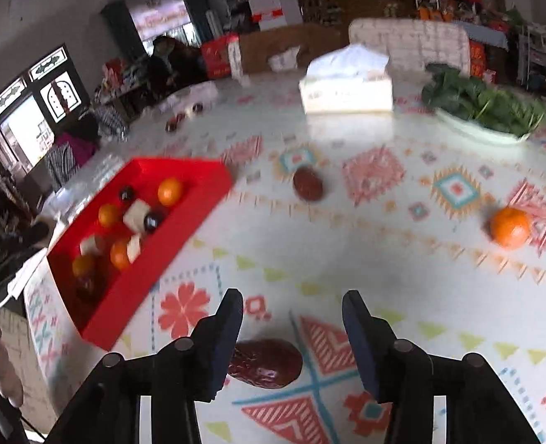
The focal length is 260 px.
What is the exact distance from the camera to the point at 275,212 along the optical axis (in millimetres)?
248

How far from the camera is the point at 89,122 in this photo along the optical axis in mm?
939

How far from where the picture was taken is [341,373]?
0.13 meters

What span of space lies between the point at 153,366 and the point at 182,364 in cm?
1.3

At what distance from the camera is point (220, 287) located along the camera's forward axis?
20.5 centimetres

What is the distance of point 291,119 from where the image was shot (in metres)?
0.39

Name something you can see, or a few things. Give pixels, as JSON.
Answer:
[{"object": "red date", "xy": [268, 362]}]

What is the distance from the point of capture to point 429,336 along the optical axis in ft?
0.43

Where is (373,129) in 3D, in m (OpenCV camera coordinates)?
(0.134, -0.126, 0.309)

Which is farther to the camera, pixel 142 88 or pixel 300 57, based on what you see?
pixel 142 88

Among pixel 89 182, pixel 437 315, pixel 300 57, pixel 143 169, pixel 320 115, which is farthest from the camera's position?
pixel 300 57

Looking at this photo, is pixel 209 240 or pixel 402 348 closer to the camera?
pixel 402 348

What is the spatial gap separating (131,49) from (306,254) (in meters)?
6.42

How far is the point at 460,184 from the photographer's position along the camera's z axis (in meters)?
0.20

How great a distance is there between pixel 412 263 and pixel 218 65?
2990mm

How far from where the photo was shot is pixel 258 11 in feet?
6.47

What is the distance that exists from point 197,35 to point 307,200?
6.99 m

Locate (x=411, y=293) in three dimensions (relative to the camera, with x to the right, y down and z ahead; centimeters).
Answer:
(9.7, 5.0, 15.5)
